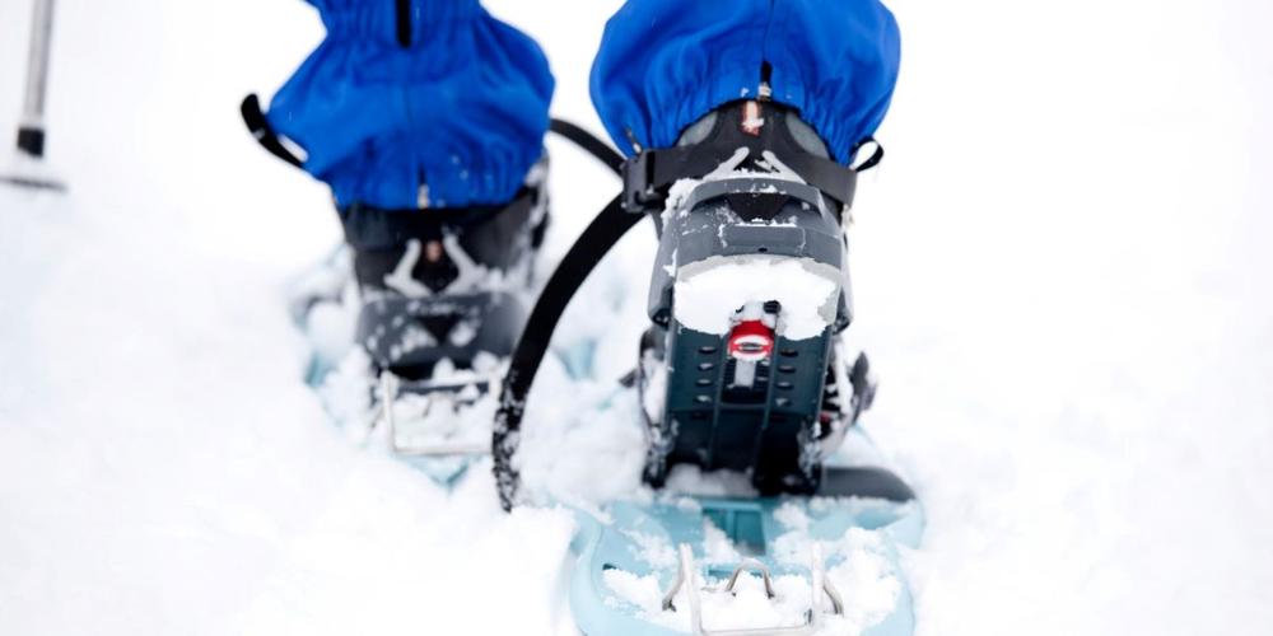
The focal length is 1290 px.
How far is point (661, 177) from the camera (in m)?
0.646
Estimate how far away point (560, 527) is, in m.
0.688
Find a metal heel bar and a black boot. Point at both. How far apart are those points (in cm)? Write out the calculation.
Metal heel bar: at (423, 448), depth: about 75.5 cm
Black boot: at (444, 280), depth: about 86.3 cm
Gap in the image plane: about 10.2 cm
Depth gap = 86.3 - 75.5 = 10.8 cm
Total distance = sqrt(gap in the image plane^2 + depth gap^2) = sqrt(10.2^2 + 10.8^2) = 14.9 cm
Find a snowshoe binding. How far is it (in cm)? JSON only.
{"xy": [750, 304], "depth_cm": 61.4}
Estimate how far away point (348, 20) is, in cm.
77.8
